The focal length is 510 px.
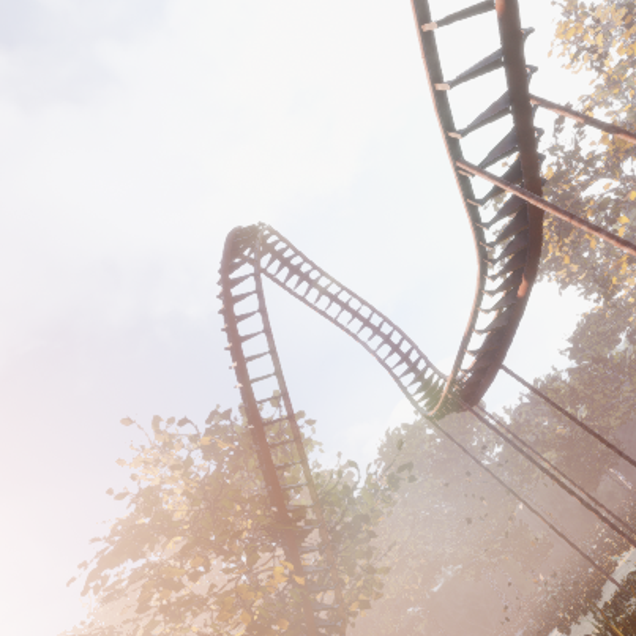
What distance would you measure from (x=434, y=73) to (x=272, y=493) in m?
17.7

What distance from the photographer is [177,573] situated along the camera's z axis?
65.4 feet

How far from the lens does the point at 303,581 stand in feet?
64.7

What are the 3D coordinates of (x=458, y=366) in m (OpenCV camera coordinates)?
(4.69, 1.61, 16.50)

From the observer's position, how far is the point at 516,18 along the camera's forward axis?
8050 millimetres

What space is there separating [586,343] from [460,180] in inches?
2789

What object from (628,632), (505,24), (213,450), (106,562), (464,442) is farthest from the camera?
(464,442)

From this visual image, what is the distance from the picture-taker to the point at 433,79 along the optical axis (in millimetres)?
8823

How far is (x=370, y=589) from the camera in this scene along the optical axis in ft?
90.5

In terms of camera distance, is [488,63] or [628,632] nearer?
[488,63]

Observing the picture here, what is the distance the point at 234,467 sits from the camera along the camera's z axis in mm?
25339

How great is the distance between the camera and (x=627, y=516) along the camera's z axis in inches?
1594

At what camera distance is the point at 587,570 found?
41116 mm

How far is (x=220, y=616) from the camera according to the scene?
61.9ft

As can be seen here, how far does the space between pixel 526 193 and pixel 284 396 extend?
44.9 feet

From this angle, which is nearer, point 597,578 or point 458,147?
point 458,147

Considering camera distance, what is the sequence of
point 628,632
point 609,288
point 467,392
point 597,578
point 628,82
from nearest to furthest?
point 628,632 < point 467,392 < point 597,578 < point 609,288 < point 628,82

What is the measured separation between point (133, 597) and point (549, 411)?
203ft

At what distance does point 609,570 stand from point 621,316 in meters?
47.7

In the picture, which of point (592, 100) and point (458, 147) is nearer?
point (458, 147)

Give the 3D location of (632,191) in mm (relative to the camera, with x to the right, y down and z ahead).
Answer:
(29049, -11661, 44879)

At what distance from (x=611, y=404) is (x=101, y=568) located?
66.9 metres

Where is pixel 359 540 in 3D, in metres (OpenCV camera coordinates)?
(2.09, 10.90, 24.87)
